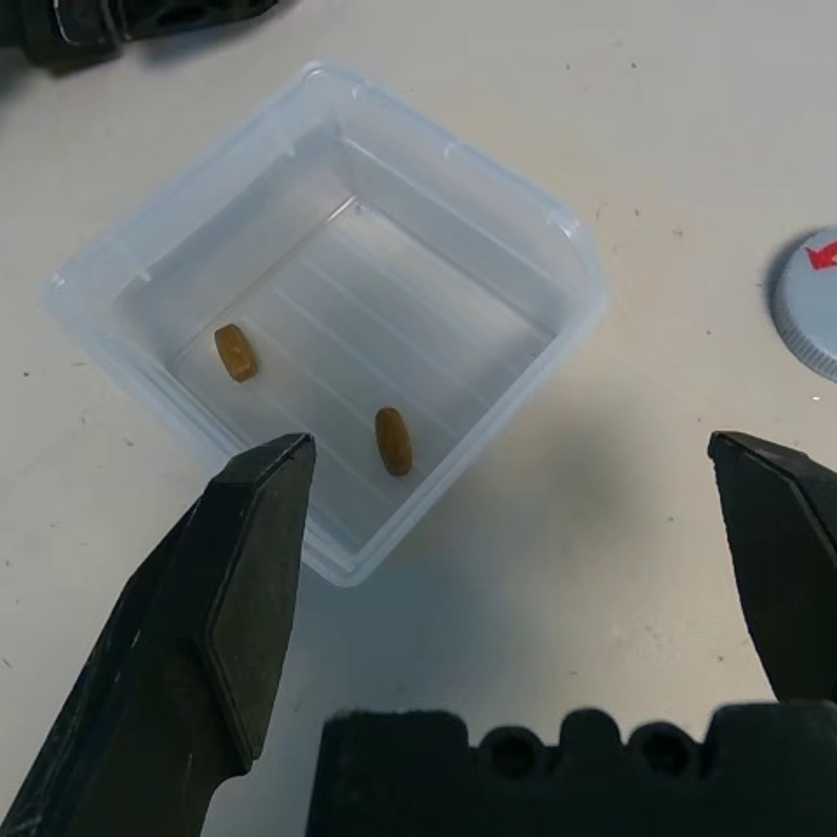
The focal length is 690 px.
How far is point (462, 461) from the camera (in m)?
0.19
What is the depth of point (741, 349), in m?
0.21
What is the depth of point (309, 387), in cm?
21.5
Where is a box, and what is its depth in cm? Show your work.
Location: (175, 262)
Endpoints: (202, 158), (488, 440)
Size in pixels = sqrt((488 - 202)**2 + (440 - 158)**2) = 402 px
Physical size ~ 11.3 cm
Depth = focal length * physical size / size in pixels = 690 * 11.3 / 402 = 19.4 cm
